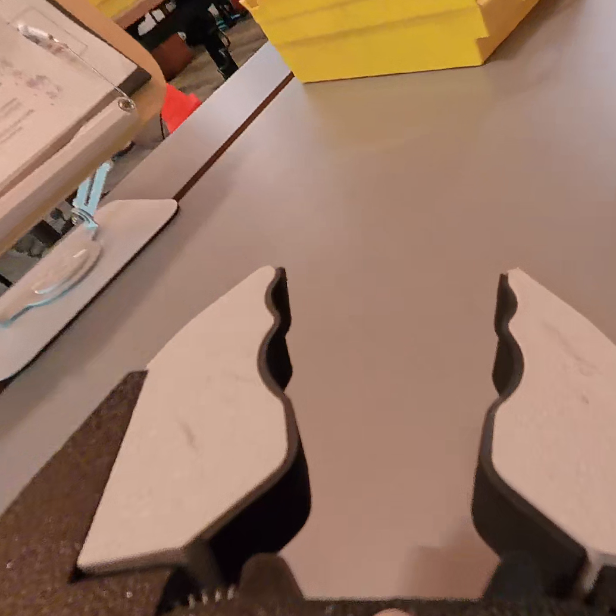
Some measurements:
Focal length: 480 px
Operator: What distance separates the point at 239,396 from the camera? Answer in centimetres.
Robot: about 8.7 centimetres
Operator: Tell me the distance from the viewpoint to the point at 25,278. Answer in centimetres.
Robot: about 57.2 centimetres
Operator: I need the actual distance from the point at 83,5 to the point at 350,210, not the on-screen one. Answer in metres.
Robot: about 0.311 metres
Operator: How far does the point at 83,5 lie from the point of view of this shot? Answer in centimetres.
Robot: about 46.4 centimetres
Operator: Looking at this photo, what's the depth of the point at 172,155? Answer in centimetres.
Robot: about 65.4 centimetres
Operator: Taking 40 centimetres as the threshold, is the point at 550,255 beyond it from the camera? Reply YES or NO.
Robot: NO
